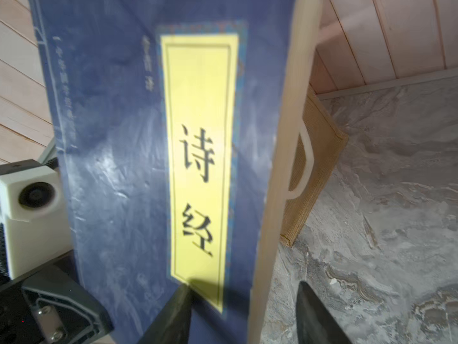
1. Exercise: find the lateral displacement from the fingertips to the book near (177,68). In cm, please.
Around 2.5 centimeters left.
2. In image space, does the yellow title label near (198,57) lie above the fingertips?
Yes.
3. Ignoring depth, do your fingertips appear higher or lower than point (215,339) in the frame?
In the frame, the fingertips appear higher than point (215,339).
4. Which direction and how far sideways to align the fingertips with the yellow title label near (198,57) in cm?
Roughly 1.6 centimeters left.
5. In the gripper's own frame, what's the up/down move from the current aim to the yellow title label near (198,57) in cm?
Move 8.8 centimeters up.
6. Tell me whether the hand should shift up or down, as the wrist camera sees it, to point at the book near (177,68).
In the picture, up.
